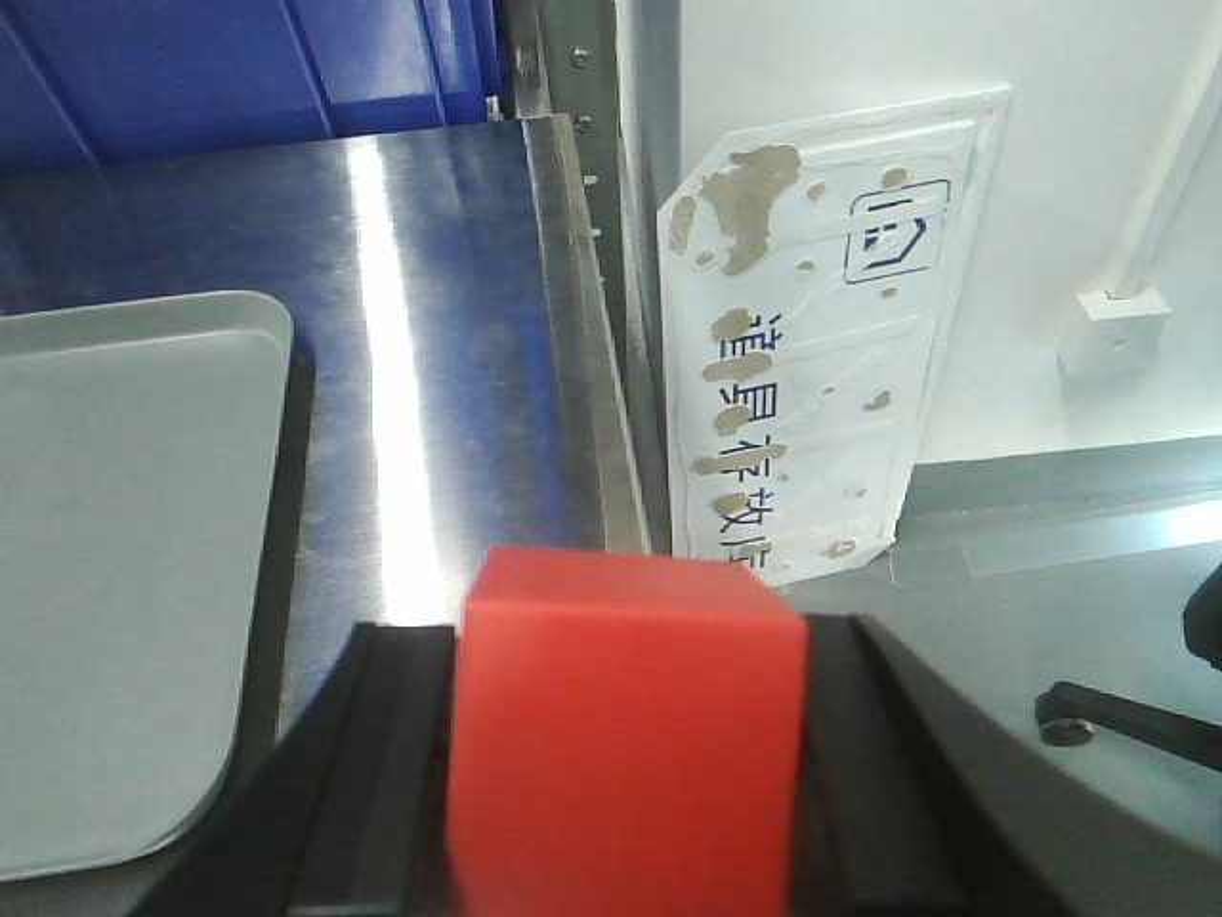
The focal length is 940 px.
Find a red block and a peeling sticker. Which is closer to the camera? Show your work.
Red block: at (631, 686), depth ≈ 8.9 cm
Peeling sticker: at (745, 191), depth ≈ 81.3 cm
Compare the depths: 8.9 < 81.3
Closer to the camera: red block
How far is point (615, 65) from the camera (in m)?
0.683
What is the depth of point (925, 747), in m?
0.088
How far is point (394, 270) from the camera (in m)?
0.444
